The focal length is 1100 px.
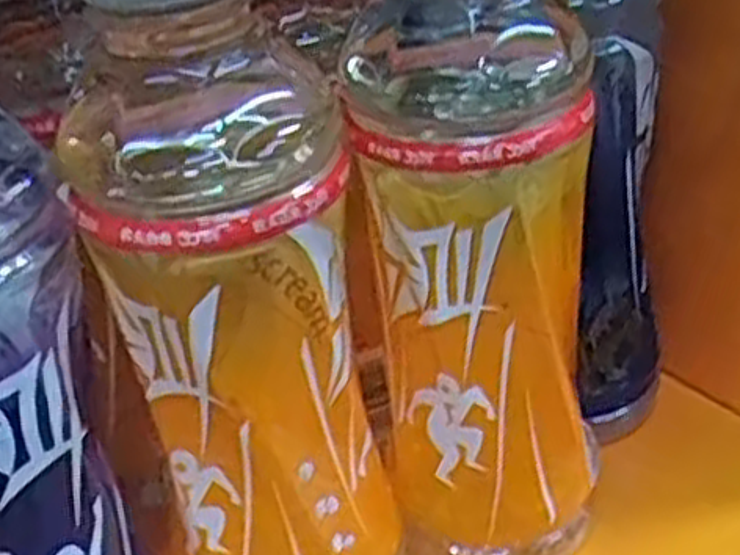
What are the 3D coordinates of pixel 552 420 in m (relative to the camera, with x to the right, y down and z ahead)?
(0.055, 0.043, 0.332)

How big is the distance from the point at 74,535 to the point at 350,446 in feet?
0.250

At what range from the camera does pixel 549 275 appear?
0.309 m

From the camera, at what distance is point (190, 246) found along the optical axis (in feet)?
0.839

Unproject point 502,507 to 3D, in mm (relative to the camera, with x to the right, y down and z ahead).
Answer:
(41, 71, 340)

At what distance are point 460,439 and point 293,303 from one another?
8.2cm

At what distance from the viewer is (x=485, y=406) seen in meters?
0.323

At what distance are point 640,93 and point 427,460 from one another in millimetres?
135

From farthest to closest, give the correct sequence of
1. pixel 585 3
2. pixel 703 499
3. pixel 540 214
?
pixel 703 499, pixel 585 3, pixel 540 214

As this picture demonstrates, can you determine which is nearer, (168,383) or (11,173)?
(11,173)

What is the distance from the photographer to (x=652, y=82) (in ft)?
1.161

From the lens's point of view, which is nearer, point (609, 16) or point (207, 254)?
point (207, 254)

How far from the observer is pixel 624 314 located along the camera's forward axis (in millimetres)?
387

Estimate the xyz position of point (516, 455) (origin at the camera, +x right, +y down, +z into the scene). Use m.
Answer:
(0.045, 0.054, 0.334)

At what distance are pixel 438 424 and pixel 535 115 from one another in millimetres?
102

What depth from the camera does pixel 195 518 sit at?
1.026ft

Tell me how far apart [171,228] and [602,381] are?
197mm

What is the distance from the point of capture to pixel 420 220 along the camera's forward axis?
318 mm

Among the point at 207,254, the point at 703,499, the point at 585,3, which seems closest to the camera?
the point at 207,254

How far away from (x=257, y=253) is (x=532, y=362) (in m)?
0.099

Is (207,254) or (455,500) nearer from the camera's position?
(207,254)

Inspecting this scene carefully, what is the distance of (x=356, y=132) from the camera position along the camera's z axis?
29.1 centimetres

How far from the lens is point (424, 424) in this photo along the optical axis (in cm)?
33.8
